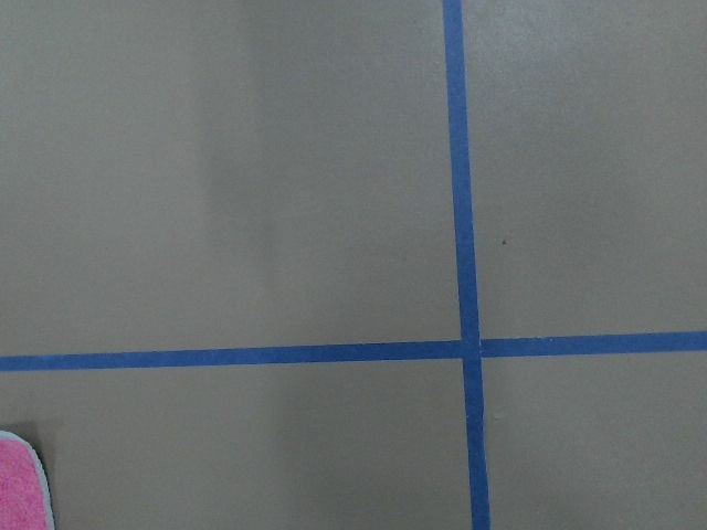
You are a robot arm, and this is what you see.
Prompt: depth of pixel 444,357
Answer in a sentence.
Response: The range from the camera to pixel 444,357 is 0.285 m.

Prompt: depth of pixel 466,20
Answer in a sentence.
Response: The range from the camera to pixel 466,20 is 0.279 m.

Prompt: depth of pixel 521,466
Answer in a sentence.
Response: The range from the camera to pixel 521,466 is 0.278 m.

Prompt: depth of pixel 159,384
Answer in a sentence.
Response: The range from the camera to pixel 159,384 is 0.316 m.

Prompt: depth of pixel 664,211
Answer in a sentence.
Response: The range from the camera to pixel 664,211 is 0.263 m.

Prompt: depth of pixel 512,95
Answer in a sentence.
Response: The range from the camera to pixel 512,95 is 0.276 m.

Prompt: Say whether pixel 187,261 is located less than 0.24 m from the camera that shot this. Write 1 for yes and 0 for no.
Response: 0

